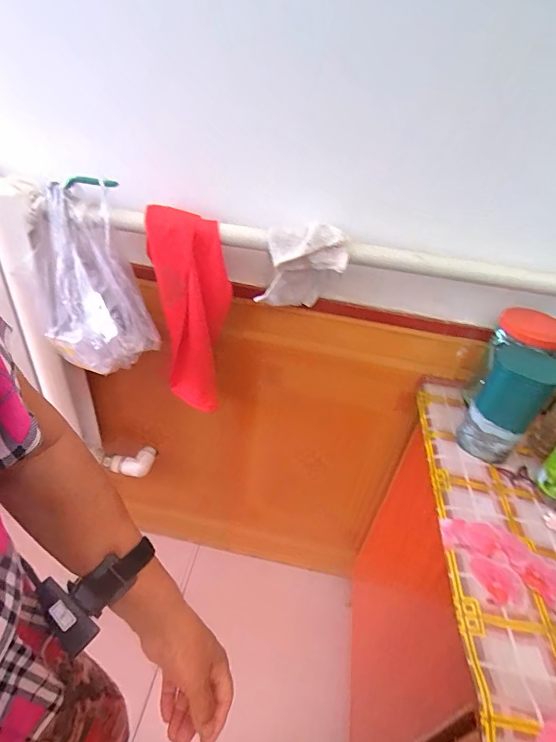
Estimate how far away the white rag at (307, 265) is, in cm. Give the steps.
Endpoints: (254, 300), (343, 234)
Physical size ~ 17.4 cm
Apparent size = sqrt((343 - 254)**2 + (300 - 234)**2) = 111 px
Focal length ~ 400 px
Depth = focal length * physical size / apparent size = 400 * 17.4 / 111 = 62.7 cm
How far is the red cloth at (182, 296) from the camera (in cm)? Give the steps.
Endpoints: (172, 207), (209, 412)
Physical size ~ 35.2 cm
Apparent size = sqrt((209 - 172)**2 + (412 - 207)**2) = 208 px
Depth = focal length * physical size / apparent size = 400 * 35.2 / 208 = 67.7 cm
